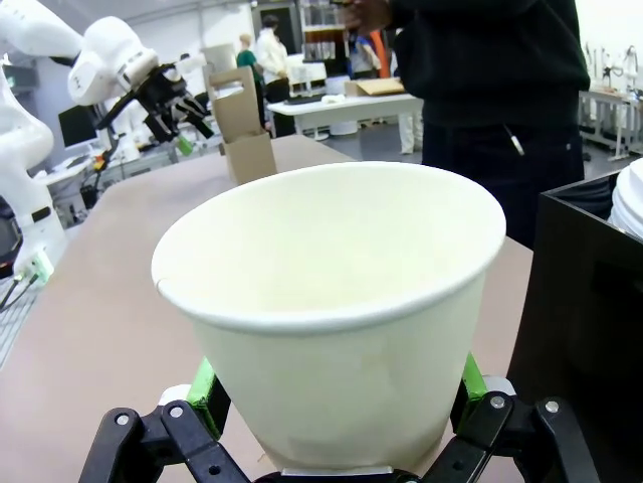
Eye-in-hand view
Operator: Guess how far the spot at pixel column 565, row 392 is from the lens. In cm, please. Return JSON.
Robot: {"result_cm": 14.5}
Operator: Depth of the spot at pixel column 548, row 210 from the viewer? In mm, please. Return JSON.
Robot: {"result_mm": 138}
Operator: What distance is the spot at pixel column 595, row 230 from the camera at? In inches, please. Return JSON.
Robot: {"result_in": 4.5}
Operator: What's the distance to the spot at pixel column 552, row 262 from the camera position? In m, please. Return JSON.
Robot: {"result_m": 0.143}
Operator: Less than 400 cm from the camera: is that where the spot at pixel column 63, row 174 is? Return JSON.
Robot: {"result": true}
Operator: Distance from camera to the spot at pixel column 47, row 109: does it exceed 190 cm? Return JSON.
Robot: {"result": true}
